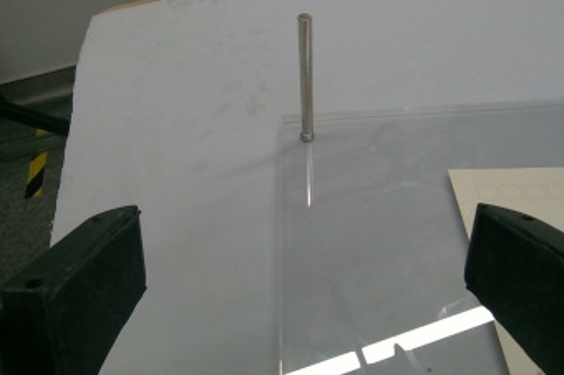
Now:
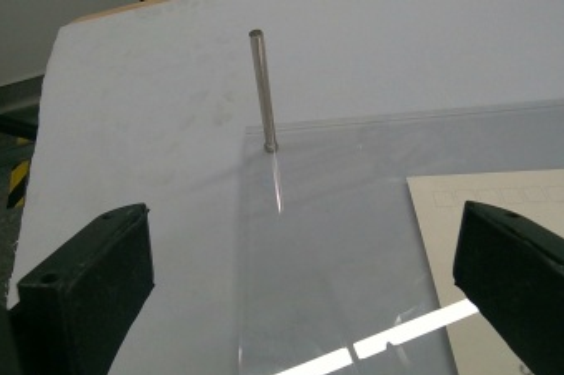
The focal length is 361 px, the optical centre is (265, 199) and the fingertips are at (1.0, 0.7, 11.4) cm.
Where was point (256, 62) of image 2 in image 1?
[301, 45]
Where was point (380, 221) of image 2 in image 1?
[422, 213]
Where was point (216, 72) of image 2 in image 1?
[250, 61]
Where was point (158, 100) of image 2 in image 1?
[191, 88]
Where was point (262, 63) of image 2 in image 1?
[308, 47]
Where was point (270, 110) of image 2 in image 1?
[311, 97]
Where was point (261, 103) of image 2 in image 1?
[302, 90]
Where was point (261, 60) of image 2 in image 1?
[307, 44]
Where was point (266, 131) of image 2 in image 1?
[304, 120]
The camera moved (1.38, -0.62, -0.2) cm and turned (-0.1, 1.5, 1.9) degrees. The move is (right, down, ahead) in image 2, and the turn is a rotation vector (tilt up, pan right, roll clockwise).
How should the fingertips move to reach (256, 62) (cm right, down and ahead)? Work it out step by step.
In image 1: (301, 45)
Lens distortion: small
Corrected for the turn = (301, 45) rotated by (0.1, -1.5, -1.9) degrees = (286, 44)
Disparity in x = 286 − 256 = 30 px
Pixels from centre = 286 − 265 = 21 px
Depth = (focal length × move right − pixels from centre × move ahead) / disparity = (361 × 1.38 − 21 × (-0.2)) / 30 = (498.18 − (-4.2)) / 30 = 502.38 / 30 = 16.7 cm
Right of the camera = (x − centre x) × depth / focal length = (256 − 265) × 16.7 / 361 = -0.4 cm
Down from the camera = (y − centre y) × depth / focal length = (62 − 199) × 16.7 / 361 = -6.3 cm
Offset = (right, down, depth) − fingertips = (-0.4, -6.3, 16.7) − (1.0, 0.7, 11.4) = (-1.4, -7.0, 5.3) cm
Between the fingers? no
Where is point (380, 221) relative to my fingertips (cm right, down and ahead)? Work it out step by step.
In image 1: (422, 213)
Lens distortion: small
Corrected for the turn = (422, 213) rotated by (0.1, -1.5, -1.9) degrees = (411, 207)
Disparity in x = 411 − 380 = 31 px
Pixels from centre = 411 − 265 = 146 px
Depth = (focal length × move right − pixels from centre × move ahead) / disparity = (361 × 1.38 − 146 × (-0.2)) / 31 = (498.18 − (-29.2)) / 31 = 527.38 / 31 = 17.0 cm
Right of the camera = (x − centre x) × depth / focal length = (380 − 265) × 17.0 / 361 = 5.4 cm
Down from the camera = (y − centre y) × depth / focal length = (221 − 199) × 17.0 / 361 = 1.0 cm
Offset = (right, down, depth) − fingertips = (5.4, 1.0, 17.0) − (1.0, 0.7, 11.4) = (4.4, 0.3, 5.6) cm
Between the fingers? no
